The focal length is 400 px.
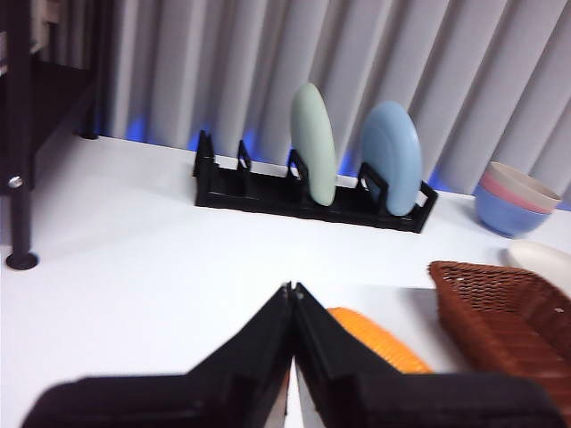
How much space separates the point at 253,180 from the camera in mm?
679

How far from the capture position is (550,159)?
1.015 metres

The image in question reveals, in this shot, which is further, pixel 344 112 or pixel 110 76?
pixel 344 112

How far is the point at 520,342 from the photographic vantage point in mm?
487

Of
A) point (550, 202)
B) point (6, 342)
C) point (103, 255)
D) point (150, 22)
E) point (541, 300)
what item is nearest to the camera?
point (6, 342)

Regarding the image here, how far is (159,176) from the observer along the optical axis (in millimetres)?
651

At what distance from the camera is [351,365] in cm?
8.1

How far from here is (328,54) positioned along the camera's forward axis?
801 mm

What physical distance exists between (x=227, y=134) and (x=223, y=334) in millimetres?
501

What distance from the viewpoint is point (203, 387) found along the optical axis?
2.16 inches

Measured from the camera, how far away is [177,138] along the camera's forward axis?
0.772m

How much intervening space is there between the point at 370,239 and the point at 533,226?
373 millimetres

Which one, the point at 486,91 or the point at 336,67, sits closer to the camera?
the point at 336,67

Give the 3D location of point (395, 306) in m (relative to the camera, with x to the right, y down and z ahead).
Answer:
(0.130, 0.115, 0.509)

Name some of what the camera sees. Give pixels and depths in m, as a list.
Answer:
- corn [374, 338]: 0.373 m

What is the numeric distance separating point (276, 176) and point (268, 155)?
0.137 metres

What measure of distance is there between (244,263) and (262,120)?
409 millimetres

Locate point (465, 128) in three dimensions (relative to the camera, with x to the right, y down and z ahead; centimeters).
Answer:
(40.2, -20.0, 94.5)
